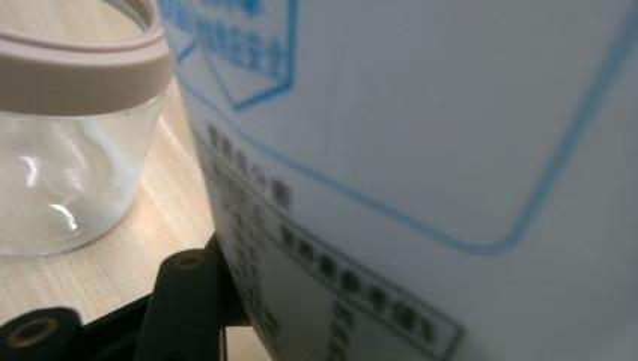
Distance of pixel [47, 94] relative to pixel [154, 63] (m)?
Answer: 0.025
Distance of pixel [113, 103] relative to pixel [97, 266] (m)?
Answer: 0.080
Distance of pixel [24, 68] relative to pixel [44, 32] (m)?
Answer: 0.177
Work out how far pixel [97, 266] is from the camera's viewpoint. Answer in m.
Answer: 0.130
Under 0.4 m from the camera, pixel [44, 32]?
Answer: Yes.
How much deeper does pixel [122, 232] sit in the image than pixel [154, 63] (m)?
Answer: 0.057
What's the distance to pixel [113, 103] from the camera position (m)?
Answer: 0.085
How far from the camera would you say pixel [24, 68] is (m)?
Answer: 0.066
